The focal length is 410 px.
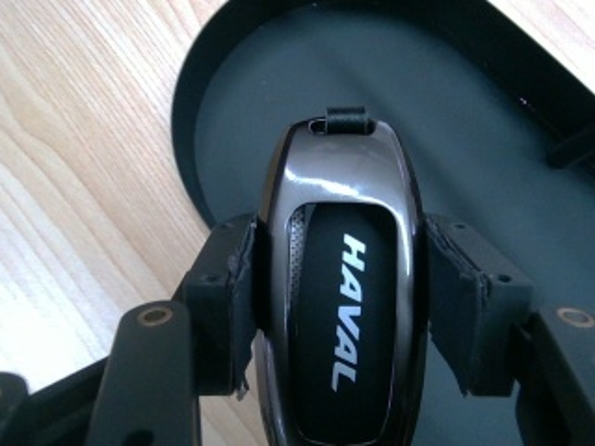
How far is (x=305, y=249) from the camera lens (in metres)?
0.088

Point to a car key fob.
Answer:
(339, 287)

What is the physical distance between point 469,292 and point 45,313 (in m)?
0.189

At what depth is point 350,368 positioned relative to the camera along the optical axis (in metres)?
0.086

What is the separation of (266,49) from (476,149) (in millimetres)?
114

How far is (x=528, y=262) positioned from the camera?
17.8cm

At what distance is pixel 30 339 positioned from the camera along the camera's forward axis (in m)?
0.185

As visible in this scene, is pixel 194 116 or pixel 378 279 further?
pixel 194 116

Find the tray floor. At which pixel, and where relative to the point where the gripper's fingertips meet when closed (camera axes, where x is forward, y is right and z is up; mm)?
(504,175), offset (73, 86, 28)

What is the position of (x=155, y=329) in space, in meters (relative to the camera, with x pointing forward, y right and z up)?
(0.065, -0.023, -0.017)

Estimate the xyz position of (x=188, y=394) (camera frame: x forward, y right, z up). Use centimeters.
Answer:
(5.2, -1.4, -2.2)

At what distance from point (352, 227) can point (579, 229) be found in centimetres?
14.7

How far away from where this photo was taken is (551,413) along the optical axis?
60 millimetres

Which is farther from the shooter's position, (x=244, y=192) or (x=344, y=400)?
(x=244, y=192)

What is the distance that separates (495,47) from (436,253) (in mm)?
143

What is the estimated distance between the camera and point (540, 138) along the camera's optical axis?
0.187 metres

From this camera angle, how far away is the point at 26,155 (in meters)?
0.202

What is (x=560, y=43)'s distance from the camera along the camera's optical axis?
0.653 ft

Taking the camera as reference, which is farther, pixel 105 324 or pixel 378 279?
pixel 105 324
